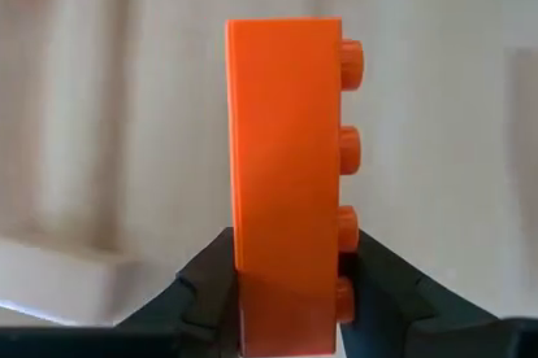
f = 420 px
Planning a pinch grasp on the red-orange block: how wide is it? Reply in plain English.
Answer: Around 21 millimetres, I'd say.
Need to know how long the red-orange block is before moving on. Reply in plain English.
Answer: Approximately 66 millimetres.
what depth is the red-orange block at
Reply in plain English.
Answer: It's roughly 80 millimetres from the lens.
